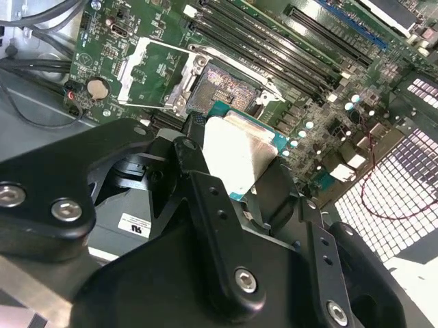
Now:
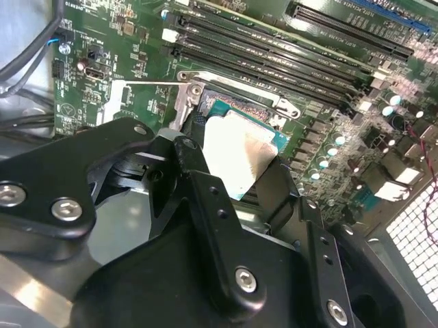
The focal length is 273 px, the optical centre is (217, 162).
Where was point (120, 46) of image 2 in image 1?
[145, 13]
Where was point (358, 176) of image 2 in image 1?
[319, 160]
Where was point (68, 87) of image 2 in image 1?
[91, 39]
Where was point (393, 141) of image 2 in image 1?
[350, 132]
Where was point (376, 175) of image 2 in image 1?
[333, 160]
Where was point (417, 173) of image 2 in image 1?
[364, 160]
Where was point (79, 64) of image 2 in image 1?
[107, 20]
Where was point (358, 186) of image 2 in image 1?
[318, 167]
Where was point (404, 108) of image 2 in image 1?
[361, 107]
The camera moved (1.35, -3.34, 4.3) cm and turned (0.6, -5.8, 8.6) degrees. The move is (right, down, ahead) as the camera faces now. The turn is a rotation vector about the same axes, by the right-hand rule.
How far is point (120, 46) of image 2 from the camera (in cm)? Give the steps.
Match in image 1: (145, 13)
Lens distortion: small
Corrected for the turn = (145, 13) rotated by (-0.6, 5.8, -8.6) degrees = (154, 30)
Parallax in x = 154 − 120 = 34 px
Pixels from centre = 154 − 217 = -63 px
Depth = (focal length × move right − pixels from centre × move ahead) ÷ parallax = (273 × 1.35 − (-63) × 4.3) ÷ 34 = (368.55 − (-270.9)) ÷ 34 = 639.45 ÷ 34 = 18.8 cm
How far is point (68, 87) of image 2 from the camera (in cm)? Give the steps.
Match in image 1: (91, 39)
Lens distortion: small
Corrected for the turn = (91, 39) rotated by (-0.6, 5.8, -8.6) degrees = (108, 65)
Parallax in x = 108 − 68 = 40 px
Pixels from centre = 108 − 217 = -109 px
Depth = (focal length × move right − pixels from centre × move ahead) ÷ parallax = (273 × 1.35 − (-109) × 4.3) ÷ 40 = (368.55 − (-468.7)) ÷ 40 = 837.25 ÷ 40 = 20.9 cm
